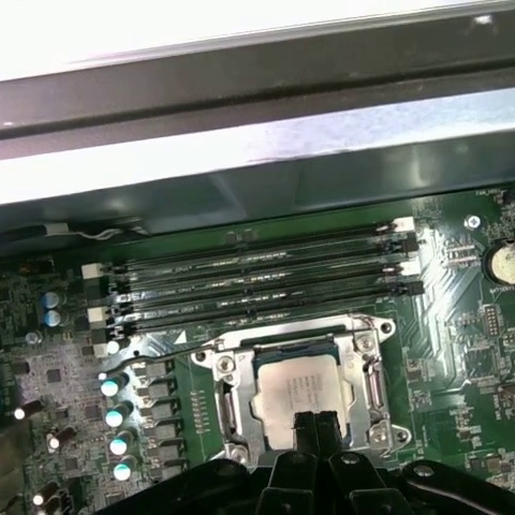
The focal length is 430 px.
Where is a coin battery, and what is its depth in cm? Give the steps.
Location: (504, 261)
Opposite edges: (508, 243), (508, 284)
Span in the image = 284 - 243 = 41 px
Physical span ≈ 2.1 cm
Depth = focal length · physical span / span in the image = 430 · 2.1 / 41 = 22.0 cm
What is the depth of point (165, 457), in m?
0.208
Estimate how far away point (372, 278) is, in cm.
21.5
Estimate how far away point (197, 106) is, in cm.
6.6
